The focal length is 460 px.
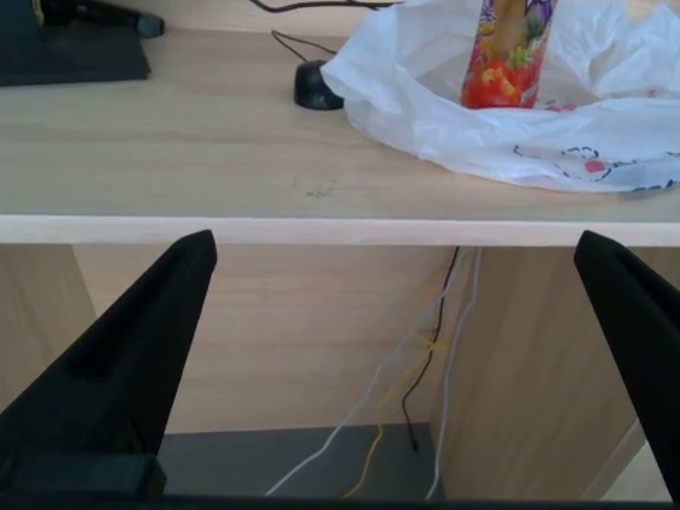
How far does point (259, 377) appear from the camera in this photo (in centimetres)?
105.9

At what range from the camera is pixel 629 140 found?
30.2cm

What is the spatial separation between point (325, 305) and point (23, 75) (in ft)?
2.042

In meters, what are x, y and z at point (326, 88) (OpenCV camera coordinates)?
(-0.012, -0.149, 0.420)

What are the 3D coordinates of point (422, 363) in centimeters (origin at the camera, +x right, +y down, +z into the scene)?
(18.6, 24.5, 102.5)

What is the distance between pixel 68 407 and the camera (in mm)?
74

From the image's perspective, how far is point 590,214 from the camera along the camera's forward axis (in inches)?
11.70

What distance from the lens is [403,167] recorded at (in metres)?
0.334

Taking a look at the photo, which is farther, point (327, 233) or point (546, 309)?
point (546, 309)

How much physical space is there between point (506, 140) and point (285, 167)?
0.149m

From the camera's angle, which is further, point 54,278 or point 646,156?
point 54,278

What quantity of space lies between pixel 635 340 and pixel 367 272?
786mm

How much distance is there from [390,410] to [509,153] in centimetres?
94.8

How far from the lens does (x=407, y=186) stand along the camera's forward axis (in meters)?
0.314

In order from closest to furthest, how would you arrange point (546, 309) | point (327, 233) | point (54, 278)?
point (327, 233) → point (546, 309) → point (54, 278)

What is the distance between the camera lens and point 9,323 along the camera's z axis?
646 mm

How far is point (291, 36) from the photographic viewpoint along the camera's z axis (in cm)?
62.8

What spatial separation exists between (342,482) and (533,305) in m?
0.676

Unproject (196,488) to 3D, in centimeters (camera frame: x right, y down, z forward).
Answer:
(-32.7, 53.4, 106.1)

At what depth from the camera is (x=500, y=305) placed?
2.431 ft

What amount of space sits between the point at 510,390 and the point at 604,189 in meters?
0.489

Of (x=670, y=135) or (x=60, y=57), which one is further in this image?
(x=60, y=57)

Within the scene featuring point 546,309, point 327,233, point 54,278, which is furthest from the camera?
point 54,278
